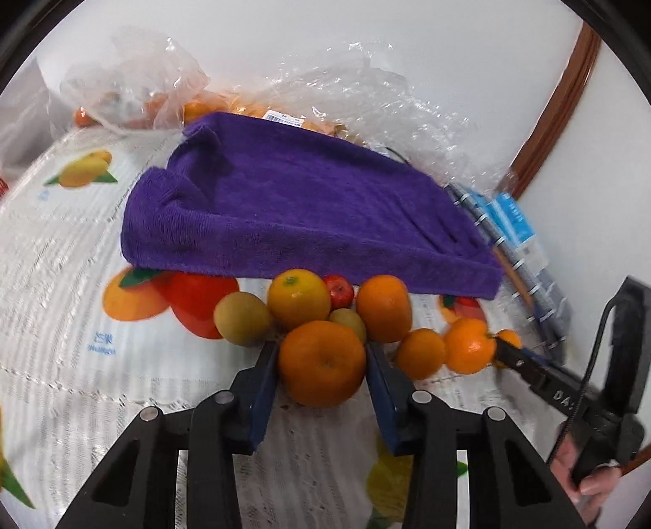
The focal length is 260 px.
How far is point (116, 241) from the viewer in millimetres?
127

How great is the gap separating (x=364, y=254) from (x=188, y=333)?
0.11m

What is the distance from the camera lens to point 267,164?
254 millimetres

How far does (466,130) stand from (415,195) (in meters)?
0.33

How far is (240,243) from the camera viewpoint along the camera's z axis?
13.1cm

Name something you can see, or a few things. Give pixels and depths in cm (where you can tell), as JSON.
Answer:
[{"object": "small red fruit", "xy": [338, 291], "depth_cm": 14.9}, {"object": "yellow-orange citrus", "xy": [299, 300], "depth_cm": 12.2}, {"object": "large orange", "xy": [321, 362], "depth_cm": 9.4}, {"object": "fruit-print lace tablecloth", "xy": [53, 265]}, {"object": "purple towel", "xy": [293, 210], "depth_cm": 21.1}, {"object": "green-yellow fruit", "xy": [242, 318], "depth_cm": 11.2}]

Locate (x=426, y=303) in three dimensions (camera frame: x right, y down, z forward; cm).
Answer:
(8.6, 3.2, 20.5)

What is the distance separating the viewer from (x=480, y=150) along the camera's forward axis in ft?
1.72

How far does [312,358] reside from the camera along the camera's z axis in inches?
3.71

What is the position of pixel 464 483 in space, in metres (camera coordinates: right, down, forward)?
(0.088, 0.133, 0.097)

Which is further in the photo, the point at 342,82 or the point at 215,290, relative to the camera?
the point at 342,82

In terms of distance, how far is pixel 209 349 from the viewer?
4.40 inches

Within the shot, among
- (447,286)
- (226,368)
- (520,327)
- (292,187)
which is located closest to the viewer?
(226,368)

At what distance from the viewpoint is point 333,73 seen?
352 millimetres

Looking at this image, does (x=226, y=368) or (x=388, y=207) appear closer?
(x=226, y=368)

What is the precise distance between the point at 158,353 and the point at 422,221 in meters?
0.30

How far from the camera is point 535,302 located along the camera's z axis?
0.27m
